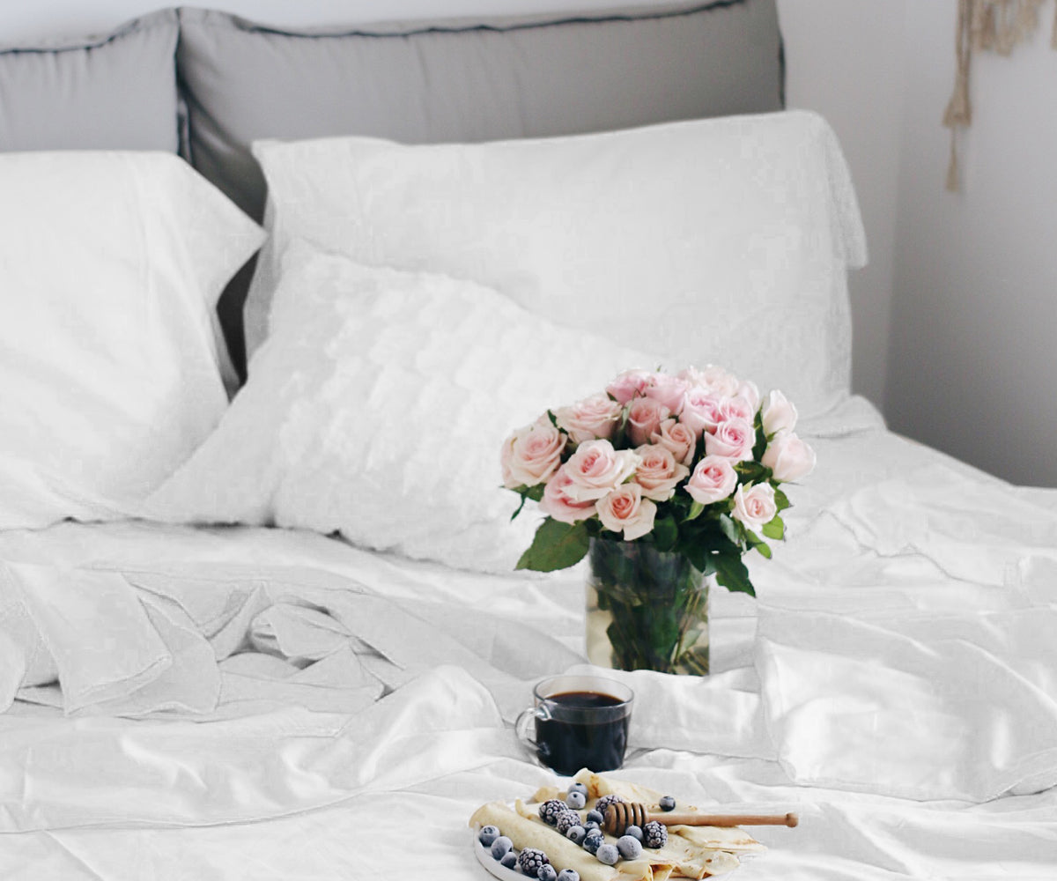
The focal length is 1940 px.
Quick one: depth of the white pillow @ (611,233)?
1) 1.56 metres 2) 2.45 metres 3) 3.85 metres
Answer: 2
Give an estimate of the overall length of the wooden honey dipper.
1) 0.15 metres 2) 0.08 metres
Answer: 1
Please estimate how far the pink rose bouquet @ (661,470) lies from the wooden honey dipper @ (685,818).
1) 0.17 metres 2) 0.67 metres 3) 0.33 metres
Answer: 3
